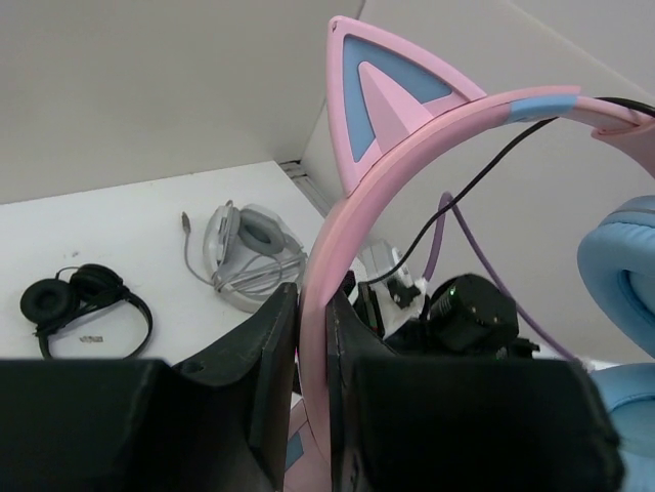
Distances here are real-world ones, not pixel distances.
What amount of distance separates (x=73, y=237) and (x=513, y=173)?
2.589 ft

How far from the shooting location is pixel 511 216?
2.443 ft

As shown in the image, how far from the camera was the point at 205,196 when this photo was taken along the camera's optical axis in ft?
2.897

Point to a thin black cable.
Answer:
[481,174]

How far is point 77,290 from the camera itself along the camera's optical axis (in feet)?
1.964

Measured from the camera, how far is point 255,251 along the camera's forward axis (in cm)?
82.7

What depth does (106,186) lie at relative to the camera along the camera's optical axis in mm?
790

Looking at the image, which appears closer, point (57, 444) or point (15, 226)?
point (57, 444)

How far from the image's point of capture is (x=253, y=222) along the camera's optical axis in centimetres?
77.1

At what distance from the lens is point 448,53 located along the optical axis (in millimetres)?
735

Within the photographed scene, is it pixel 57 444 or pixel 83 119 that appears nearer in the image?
pixel 57 444

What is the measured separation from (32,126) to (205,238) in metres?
0.313

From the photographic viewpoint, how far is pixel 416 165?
130 mm

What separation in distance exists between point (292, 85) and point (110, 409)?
940mm

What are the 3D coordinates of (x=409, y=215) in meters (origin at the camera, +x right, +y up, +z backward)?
(0.187, 0.077, -0.917)

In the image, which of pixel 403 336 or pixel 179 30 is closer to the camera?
pixel 403 336

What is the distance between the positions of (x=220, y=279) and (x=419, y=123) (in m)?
0.614

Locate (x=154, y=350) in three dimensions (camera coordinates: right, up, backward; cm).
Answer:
(-27.0, -15.6, -62.3)
